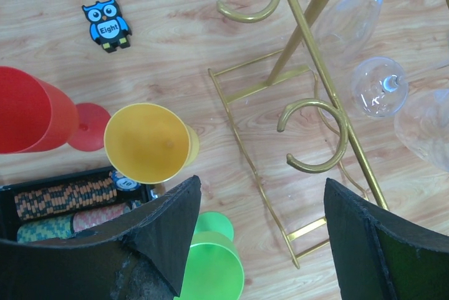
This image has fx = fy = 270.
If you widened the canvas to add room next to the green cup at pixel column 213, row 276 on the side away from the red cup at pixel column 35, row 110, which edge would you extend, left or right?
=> right
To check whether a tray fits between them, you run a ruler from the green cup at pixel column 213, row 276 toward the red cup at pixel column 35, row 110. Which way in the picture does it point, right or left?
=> left
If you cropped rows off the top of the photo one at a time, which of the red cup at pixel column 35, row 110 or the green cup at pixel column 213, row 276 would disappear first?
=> the red cup
